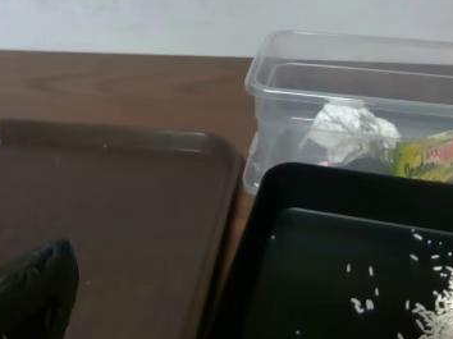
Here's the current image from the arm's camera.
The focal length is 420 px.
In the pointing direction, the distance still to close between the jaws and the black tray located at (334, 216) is 0.205 meters.
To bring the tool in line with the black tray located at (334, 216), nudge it right.
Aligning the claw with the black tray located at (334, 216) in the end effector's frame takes 0.049 meters right and 0.142 meters down.
